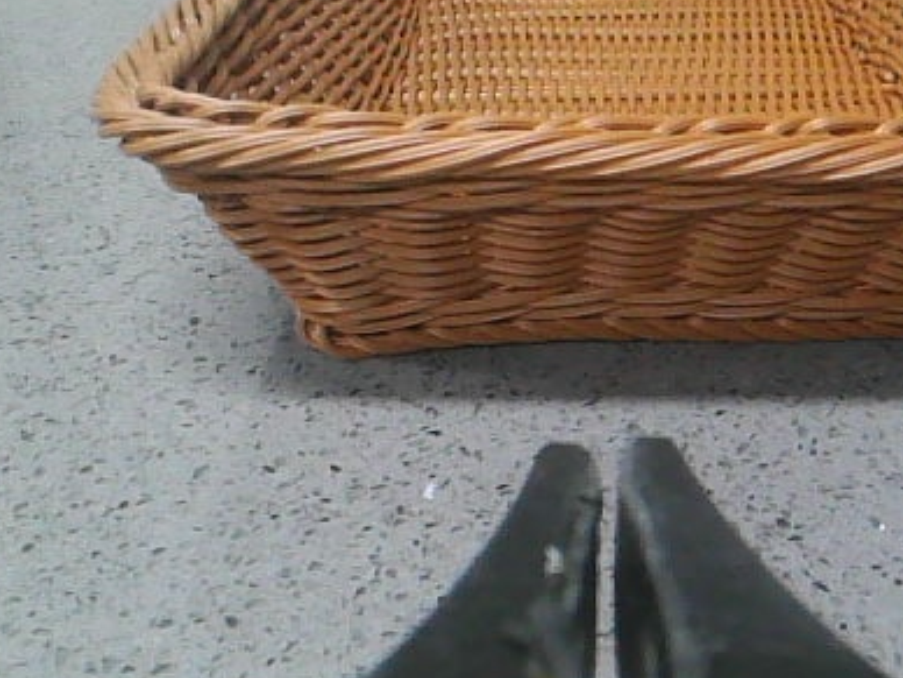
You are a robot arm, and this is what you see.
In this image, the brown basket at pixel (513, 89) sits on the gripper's left.
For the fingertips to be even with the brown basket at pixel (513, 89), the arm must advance 28.5 cm.
